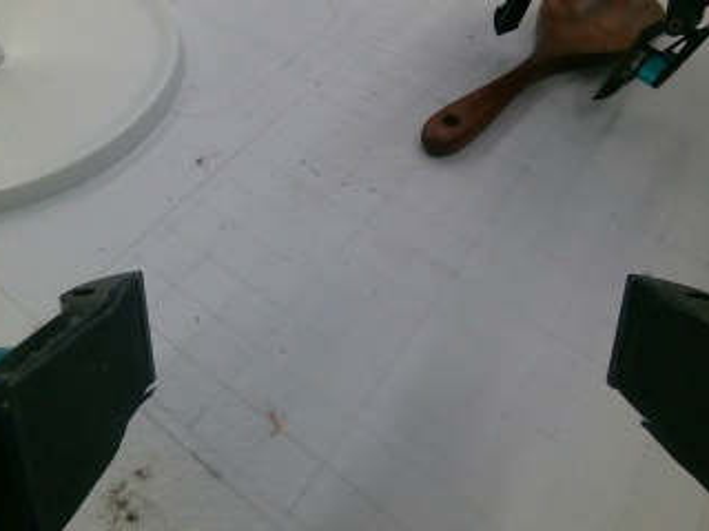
### How far back from the lens is the spoon at pixel (517, 82)?
27.6 cm

### quick q: point (275, 173) farther from cam than point (470, 355)? Reply YES or NO.
YES

### Along the viewing direction, how far away is point (670, 255)?
23.5 cm

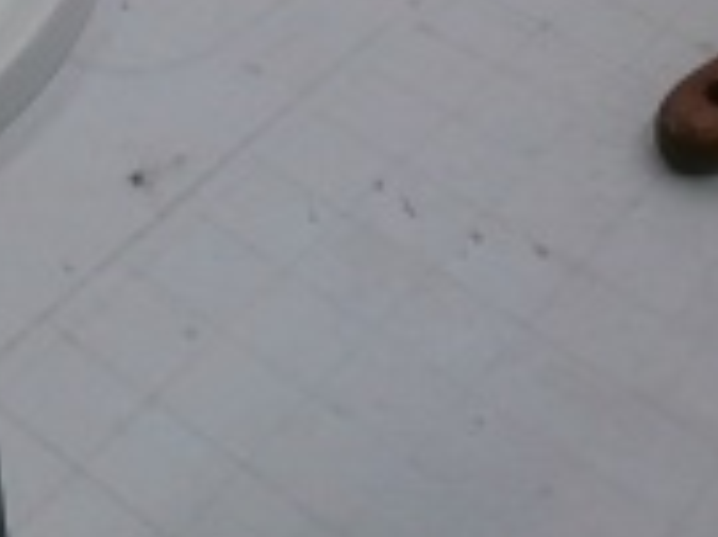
### How far back from the lens is point (550, 481)?
21.3 cm

### quick q: point (640, 39) farther from cam than point (672, 225)? Reply YES or NO.
YES

### Along the viewing direction, how far away is point (167, 71)?
28.3 cm

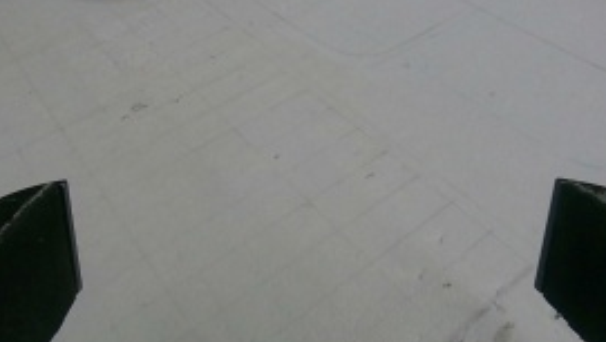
### How far back from the lens is point (548, 193)?
22.2 cm

### quick q: point (584, 68) farther from cam than the mat at pixel (318, 188)? Reply YES or NO.
YES

### Along the viewing direction, how far away is point (269, 12)?
31.6 cm

